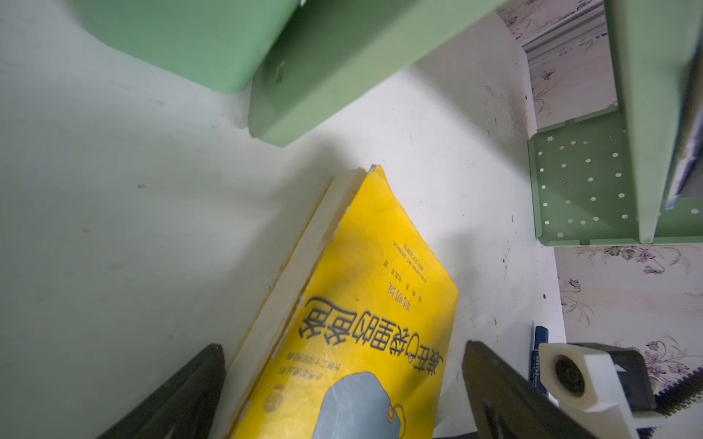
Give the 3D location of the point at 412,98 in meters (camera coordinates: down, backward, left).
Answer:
(-0.093, -0.207, -0.055)

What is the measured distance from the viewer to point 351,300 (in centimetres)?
11.0

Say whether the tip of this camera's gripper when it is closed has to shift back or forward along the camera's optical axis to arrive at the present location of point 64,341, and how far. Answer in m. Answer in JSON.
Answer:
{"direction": "back", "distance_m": 0.022}

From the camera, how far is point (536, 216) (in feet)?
1.405

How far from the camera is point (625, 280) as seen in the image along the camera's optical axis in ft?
1.658

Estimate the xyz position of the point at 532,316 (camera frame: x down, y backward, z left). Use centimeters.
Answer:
(14.0, -36.7, -27.7)

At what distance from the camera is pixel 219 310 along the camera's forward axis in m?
0.100

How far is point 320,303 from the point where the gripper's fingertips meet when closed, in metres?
0.021

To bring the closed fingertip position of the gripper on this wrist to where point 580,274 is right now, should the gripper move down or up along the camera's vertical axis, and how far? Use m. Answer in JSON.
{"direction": "down", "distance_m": 0.070}

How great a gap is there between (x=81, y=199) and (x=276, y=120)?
2.58 inches

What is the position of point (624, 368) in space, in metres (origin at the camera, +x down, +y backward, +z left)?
(0.083, -0.144, -0.162)

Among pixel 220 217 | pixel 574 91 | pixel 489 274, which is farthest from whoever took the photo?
pixel 574 91

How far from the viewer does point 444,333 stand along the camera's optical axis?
16.6 cm

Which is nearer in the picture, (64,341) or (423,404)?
(64,341)

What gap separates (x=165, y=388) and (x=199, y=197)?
0.198ft

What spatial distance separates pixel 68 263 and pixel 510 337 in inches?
15.11

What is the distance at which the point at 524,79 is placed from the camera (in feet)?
1.631

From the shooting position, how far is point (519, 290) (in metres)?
0.342

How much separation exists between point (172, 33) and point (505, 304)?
1.214ft

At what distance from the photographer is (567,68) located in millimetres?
543

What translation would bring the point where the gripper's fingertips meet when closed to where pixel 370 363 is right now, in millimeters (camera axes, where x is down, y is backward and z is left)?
(12, -20, -12)

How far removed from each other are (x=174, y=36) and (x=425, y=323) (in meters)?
0.168

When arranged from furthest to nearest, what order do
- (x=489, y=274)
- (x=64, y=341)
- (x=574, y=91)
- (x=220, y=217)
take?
1. (x=574, y=91)
2. (x=489, y=274)
3. (x=220, y=217)
4. (x=64, y=341)

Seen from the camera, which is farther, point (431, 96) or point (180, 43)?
point (431, 96)

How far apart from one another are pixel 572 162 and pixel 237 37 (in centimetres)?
52.9

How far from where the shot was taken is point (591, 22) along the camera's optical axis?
496 millimetres

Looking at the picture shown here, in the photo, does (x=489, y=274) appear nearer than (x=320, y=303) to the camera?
No
